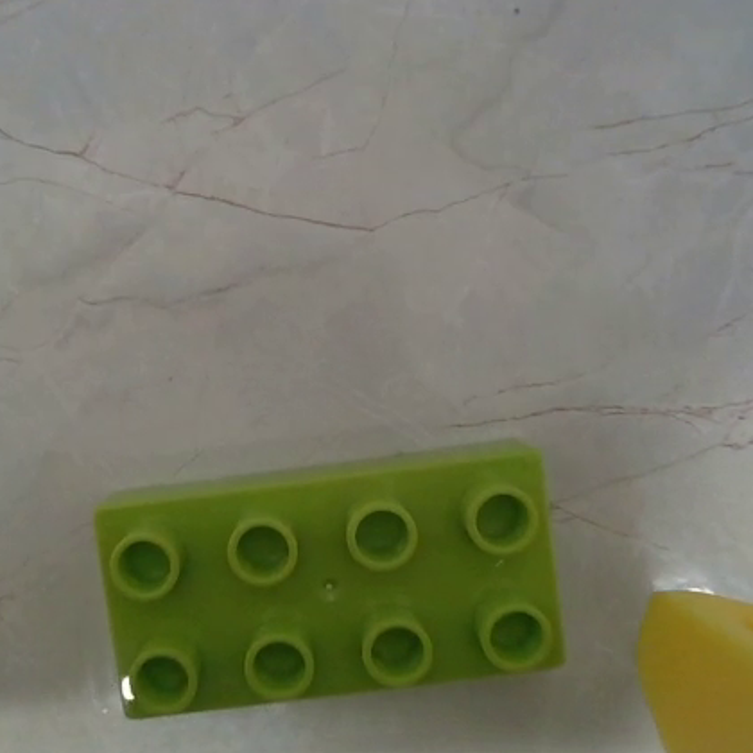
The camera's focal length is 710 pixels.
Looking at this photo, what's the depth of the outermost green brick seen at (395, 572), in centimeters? 9.7 cm.
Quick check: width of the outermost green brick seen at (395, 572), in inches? About 1.2 in.
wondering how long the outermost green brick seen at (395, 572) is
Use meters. Roughly 0.062 m.
